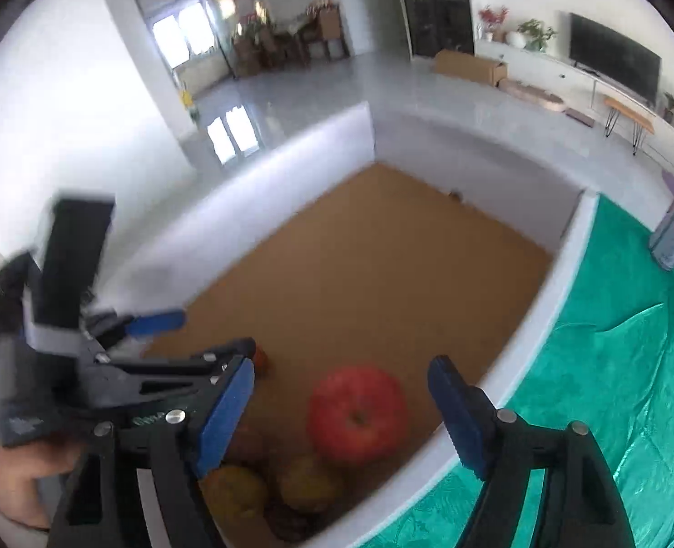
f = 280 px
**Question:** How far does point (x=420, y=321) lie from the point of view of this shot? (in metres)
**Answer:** ~0.23 m.

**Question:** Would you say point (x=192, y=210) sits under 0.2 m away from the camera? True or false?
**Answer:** False.

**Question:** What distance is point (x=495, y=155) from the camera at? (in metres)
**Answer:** ~0.23 m.

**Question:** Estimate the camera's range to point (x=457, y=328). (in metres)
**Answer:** ~0.22 m.

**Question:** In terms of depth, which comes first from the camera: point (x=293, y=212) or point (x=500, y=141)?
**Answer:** Point (x=500, y=141).

